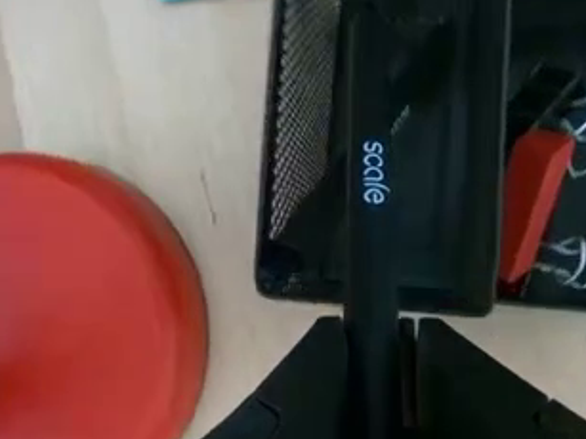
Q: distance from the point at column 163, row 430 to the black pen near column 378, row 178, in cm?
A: They're about 15.2 centimetres apart.
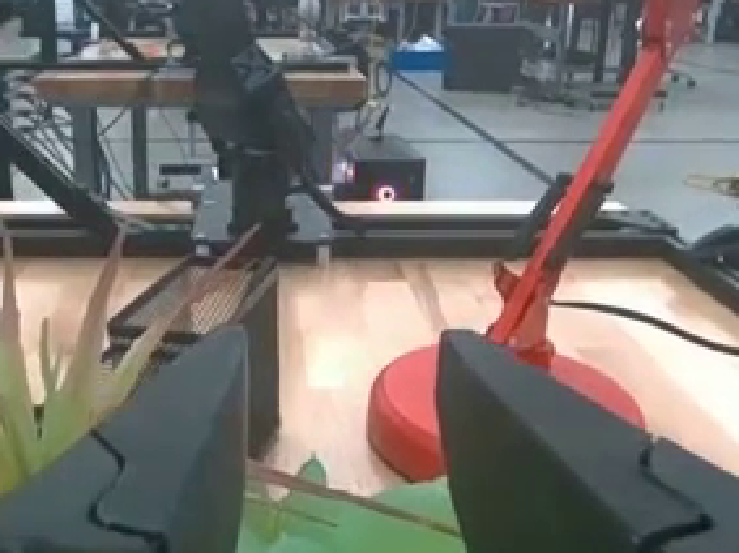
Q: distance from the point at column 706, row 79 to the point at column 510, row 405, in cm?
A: They're about 589.5 centimetres apart.
